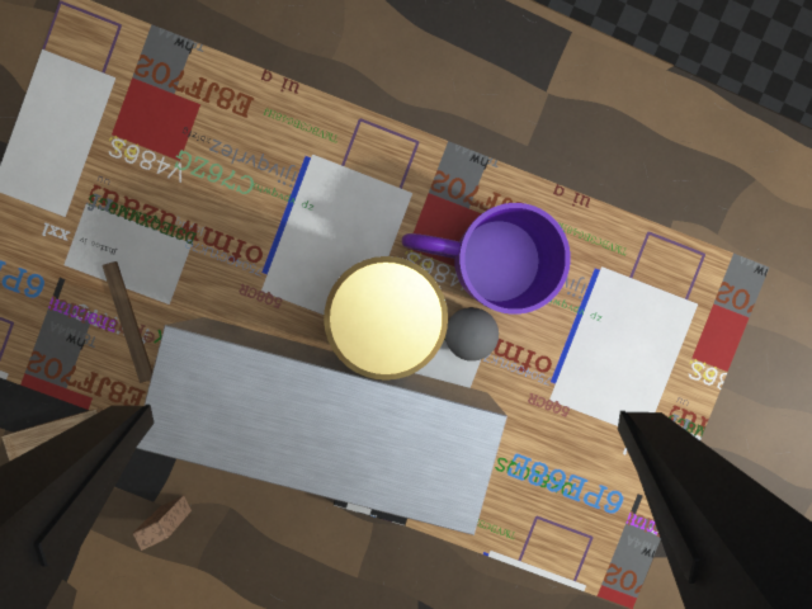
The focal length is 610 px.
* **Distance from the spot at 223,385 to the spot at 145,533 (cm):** 12.9
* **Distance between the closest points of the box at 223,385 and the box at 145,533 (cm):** 5.7
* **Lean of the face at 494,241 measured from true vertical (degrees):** 90
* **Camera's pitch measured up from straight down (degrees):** 3
